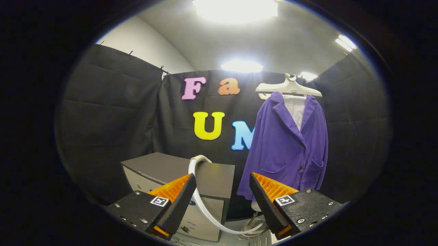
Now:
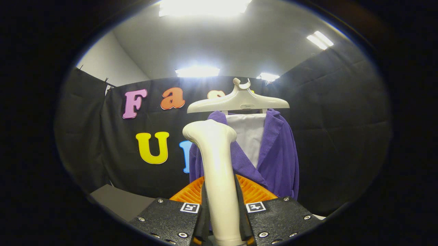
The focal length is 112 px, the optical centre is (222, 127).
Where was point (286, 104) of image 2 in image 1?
[319, 93]
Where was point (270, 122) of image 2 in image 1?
[308, 101]
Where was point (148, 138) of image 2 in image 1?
[205, 116]
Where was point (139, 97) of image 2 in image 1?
[198, 83]
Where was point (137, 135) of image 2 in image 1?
[194, 113]
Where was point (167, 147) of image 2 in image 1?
[221, 125]
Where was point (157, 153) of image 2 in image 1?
[211, 130]
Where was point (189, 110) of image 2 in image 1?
[257, 90]
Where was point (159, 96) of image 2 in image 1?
[217, 84]
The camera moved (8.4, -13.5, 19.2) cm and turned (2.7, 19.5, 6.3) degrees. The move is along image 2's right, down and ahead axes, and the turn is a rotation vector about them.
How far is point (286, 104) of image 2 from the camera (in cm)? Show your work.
Same point in image 1: (319, 93)
Lens distortion: too large to triangulate
Estimated depth: about 40.2 cm
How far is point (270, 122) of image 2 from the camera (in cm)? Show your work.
Same point in image 1: (308, 101)
Lens distortion: too large to triangulate
Estimated depth: about 33.6 cm
